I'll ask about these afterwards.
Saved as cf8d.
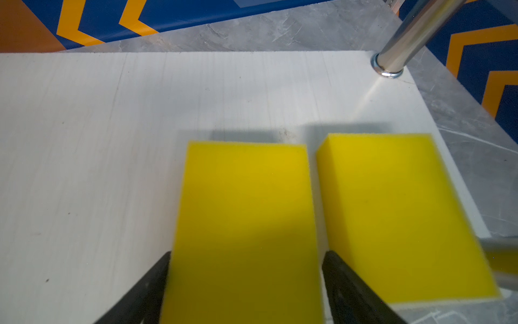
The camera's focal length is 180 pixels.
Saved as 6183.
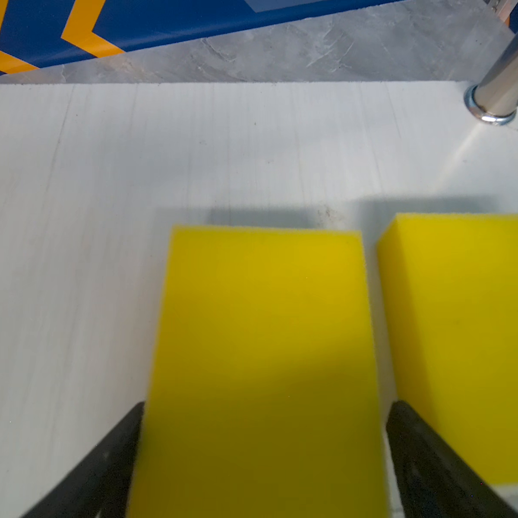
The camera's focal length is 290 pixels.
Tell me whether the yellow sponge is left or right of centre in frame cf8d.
right
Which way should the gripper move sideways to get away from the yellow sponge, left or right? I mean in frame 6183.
left
